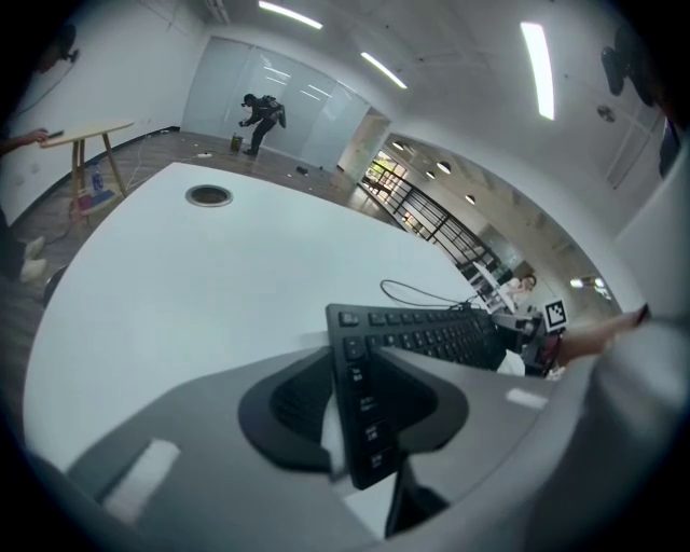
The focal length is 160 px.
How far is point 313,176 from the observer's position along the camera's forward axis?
3027mm

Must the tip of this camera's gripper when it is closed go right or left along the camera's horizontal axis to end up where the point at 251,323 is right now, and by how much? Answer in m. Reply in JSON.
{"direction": "left", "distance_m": 0.081}

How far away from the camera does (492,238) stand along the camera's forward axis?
164.04 inches

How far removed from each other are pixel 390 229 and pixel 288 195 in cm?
28.8

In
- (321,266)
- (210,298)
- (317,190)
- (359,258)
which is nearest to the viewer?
(210,298)

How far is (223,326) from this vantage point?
0.104 meters

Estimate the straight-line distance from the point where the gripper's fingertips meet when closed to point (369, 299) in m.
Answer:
0.099

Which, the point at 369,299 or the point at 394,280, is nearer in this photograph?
the point at 369,299

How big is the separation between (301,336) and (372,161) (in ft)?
17.170

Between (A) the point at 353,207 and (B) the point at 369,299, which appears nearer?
(B) the point at 369,299

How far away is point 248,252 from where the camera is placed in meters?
0.156

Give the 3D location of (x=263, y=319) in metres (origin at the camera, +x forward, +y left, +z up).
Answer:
(0.124, 0.066, -0.039)

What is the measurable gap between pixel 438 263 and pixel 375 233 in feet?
0.818

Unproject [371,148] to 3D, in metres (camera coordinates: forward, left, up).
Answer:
(3.982, -0.790, 3.572)

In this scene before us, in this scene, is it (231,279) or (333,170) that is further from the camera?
(333,170)

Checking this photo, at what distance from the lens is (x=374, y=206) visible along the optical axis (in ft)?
12.114

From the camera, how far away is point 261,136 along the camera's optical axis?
2206 millimetres

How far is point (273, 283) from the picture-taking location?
0.150 meters

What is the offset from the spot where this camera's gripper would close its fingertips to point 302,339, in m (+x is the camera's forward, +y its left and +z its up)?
(0.020, 0.043, -0.003)

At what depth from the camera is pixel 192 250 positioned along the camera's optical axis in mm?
121

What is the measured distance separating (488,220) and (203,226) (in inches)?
257.93

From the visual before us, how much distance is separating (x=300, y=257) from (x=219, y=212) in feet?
0.388

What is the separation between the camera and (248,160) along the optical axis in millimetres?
2129

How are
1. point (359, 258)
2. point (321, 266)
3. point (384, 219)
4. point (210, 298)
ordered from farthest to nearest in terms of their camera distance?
point (384, 219), point (359, 258), point (321, 266), point (210, 298)

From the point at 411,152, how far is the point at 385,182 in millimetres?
1724

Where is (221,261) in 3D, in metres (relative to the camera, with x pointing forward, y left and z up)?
(0.133, 0.116, 0.011)
